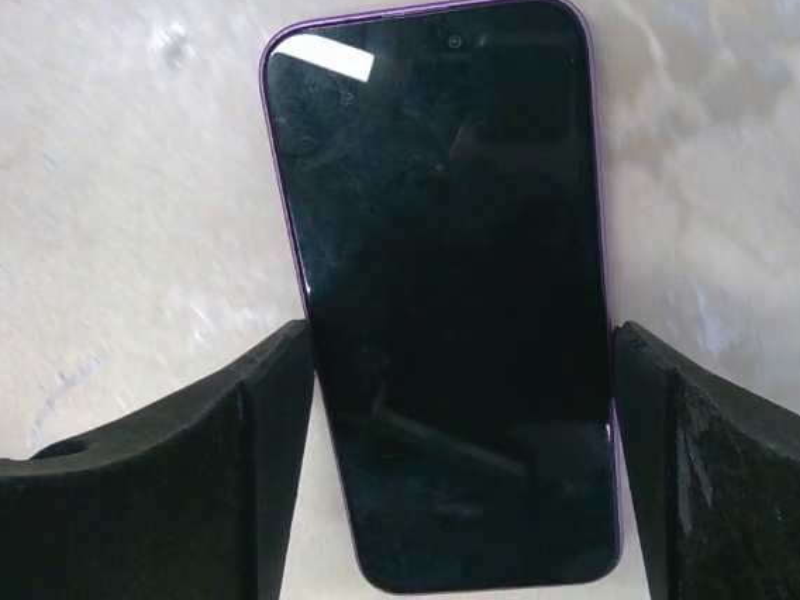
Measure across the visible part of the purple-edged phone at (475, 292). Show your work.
Real span: about 7.1 cm
Endpoints: (304, 306), (604, 283)
Apparent span = sqrt((604 - 304)^2 + (306 - 283)^2) = 301 px
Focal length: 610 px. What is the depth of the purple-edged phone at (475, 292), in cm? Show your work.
Distance from the camera = focal length * real span / apparent span = 610 * 7.1 / 301 = 14.4 cm
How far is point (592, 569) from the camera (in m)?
0.164
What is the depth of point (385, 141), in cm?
13.6
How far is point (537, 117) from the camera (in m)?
0.134
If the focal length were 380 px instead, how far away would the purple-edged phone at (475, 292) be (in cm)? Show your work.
Distance from the camera = focal length * real span / apparent span = 380 * 7.1 / 301 = 9.0 cm
